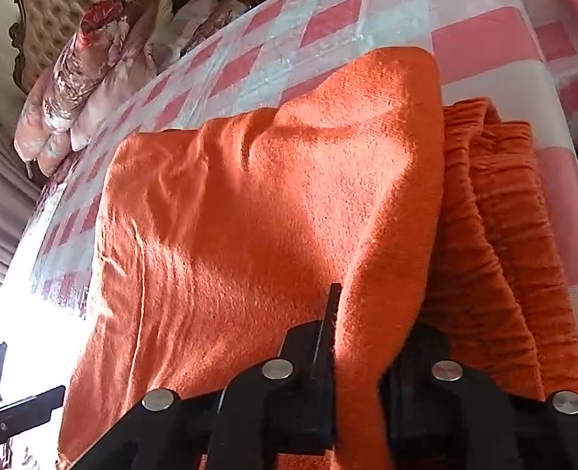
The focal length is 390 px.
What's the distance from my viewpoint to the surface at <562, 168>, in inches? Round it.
The depth of the surface at <562, 168> is 4 in.
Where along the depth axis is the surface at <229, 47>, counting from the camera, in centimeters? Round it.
The surface at <229, 47> lies at roughly 40 cm from the camera.
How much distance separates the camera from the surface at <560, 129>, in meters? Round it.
In camera coordinates, the surface at <560, 129> has a depth of 0.11 m.
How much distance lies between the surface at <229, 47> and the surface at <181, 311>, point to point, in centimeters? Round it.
The straight-line distance between the surface at <229, 47> and the surface at <181, 311> is 33 cm.
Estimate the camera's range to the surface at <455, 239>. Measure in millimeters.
The surface at <455, 239> is at a depth of 96 mm.
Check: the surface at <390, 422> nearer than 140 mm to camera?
yes
